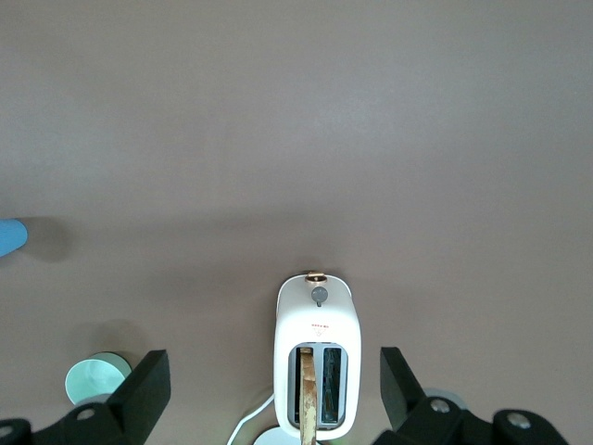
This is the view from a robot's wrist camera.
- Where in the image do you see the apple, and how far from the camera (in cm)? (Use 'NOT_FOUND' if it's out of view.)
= NOT_FOUND
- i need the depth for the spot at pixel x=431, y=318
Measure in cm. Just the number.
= 69.1
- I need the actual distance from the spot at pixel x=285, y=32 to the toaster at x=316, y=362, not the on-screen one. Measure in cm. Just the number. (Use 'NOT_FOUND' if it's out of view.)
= 53.8
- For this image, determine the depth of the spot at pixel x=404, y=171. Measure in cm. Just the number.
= 63.7
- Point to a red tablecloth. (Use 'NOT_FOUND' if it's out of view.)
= NOT_FOUND
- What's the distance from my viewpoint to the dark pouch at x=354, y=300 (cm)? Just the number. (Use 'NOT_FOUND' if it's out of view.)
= NOT_FOUND
